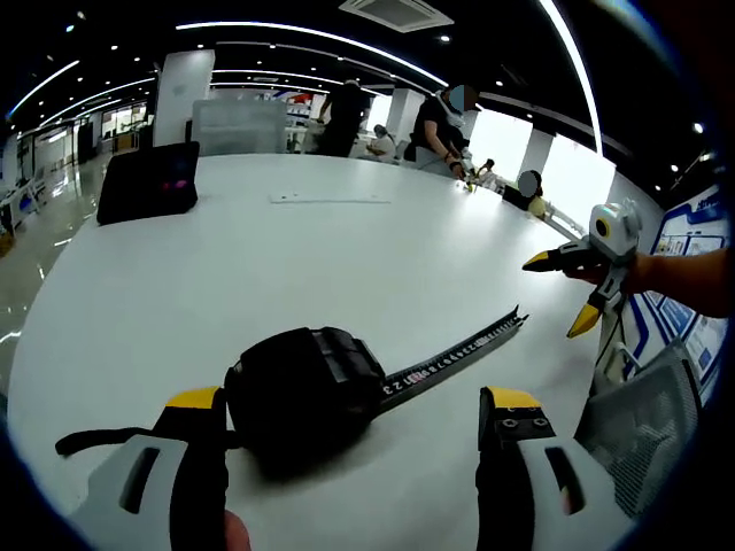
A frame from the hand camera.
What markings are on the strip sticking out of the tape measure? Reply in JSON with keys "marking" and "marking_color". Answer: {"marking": "printed numbers and graduation lines", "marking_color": "mostly white"}
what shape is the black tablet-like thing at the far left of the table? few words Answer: roughly rectangular, flat
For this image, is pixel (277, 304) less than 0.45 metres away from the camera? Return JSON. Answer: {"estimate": true}
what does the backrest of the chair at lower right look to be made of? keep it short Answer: grey mesh
